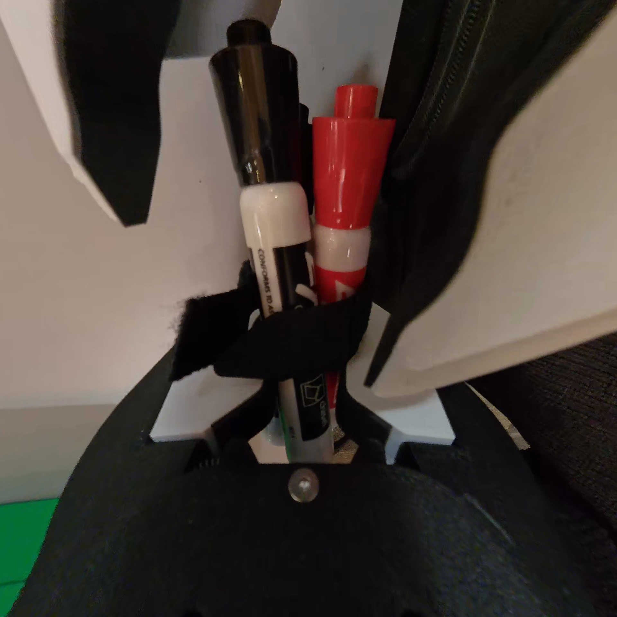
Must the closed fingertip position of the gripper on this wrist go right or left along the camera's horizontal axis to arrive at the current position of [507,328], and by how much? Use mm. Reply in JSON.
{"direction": "right", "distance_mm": 25}

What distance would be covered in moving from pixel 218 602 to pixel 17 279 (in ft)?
0.57

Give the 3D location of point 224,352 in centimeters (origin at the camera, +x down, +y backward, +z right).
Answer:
(1.2, -7.1, -2.3)

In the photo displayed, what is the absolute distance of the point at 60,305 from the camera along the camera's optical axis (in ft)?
0.46

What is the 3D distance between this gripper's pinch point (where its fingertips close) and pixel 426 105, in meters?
0.17

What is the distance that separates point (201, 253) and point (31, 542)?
217 mm

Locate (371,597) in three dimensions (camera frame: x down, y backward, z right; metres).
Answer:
(0.042, -0.038, 0.009)

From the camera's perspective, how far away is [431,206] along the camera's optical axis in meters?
0.20

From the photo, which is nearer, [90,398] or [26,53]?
[26,53]

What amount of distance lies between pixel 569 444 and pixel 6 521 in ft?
1.25

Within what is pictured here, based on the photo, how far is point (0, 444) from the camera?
0.17 meters

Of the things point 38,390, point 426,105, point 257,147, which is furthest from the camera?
point 426,105

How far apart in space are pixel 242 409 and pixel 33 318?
0.15 m

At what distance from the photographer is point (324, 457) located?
3.79 inches

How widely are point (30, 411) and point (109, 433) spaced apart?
164 millimetres

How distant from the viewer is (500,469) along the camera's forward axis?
0.06 m

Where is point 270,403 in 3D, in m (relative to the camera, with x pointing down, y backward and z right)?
(0.029, -0.080, -0.012)

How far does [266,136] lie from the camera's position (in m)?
0.05

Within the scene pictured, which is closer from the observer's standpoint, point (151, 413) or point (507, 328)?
point (507, 328)

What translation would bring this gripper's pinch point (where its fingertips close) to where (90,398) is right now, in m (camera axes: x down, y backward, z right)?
(0.067, -0.023, -0.139)

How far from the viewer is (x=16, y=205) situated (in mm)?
118

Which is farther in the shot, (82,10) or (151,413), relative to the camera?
(151,413)

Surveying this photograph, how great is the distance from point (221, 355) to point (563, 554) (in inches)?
3.08

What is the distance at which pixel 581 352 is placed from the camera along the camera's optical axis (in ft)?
0.53

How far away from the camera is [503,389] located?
206 mm

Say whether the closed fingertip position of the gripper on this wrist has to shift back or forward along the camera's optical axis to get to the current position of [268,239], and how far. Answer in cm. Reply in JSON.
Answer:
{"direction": "back", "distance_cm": 8.3}

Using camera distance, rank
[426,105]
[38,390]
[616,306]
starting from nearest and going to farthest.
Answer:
[616,306] < [38,390] < [426,105]
